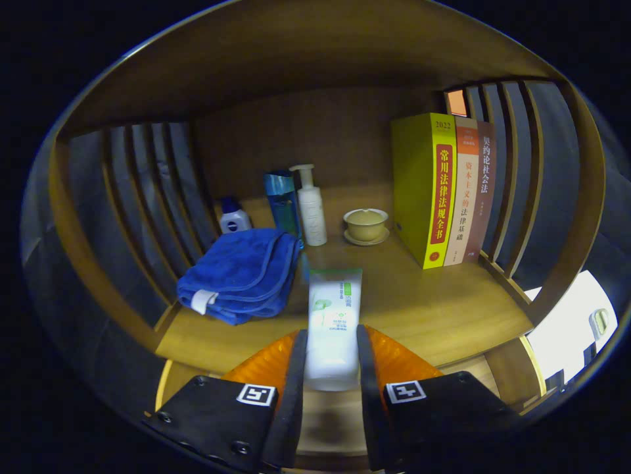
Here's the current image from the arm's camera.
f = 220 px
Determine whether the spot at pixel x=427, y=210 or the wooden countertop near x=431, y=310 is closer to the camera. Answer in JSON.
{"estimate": "wooden countertop near x=431, y=310"}
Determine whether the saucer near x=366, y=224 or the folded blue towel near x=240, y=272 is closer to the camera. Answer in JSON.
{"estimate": "folded blue towel"}
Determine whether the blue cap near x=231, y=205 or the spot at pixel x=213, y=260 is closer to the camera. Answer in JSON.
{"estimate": "spot at pixel x=213, y=260"}
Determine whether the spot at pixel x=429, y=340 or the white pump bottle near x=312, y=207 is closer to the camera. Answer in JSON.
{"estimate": "spot at pixel x=429, y=340"}
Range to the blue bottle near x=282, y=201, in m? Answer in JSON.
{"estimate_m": 0.382}
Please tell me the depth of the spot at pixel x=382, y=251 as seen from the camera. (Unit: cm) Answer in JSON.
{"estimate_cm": 39.9}
